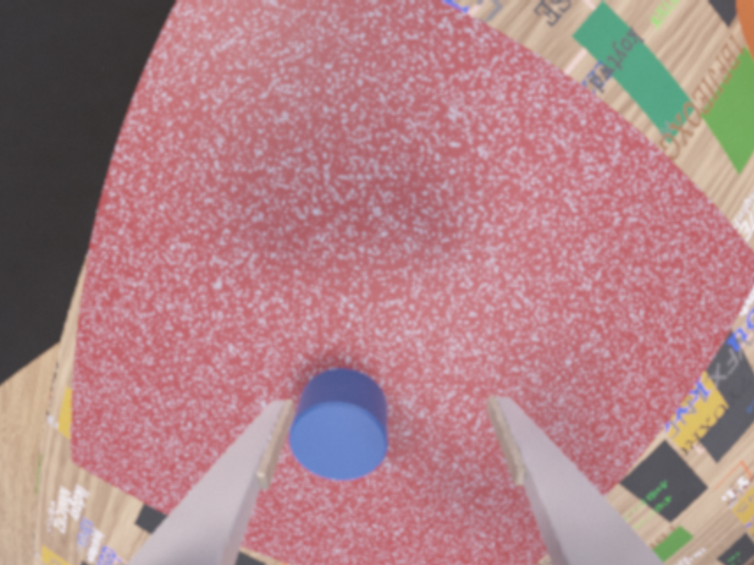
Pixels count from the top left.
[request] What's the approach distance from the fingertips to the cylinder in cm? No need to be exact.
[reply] ~5cm
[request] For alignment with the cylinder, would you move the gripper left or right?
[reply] Left
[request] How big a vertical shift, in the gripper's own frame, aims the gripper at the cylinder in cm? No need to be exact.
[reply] Down by 4cm
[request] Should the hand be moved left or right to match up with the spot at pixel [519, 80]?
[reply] Right
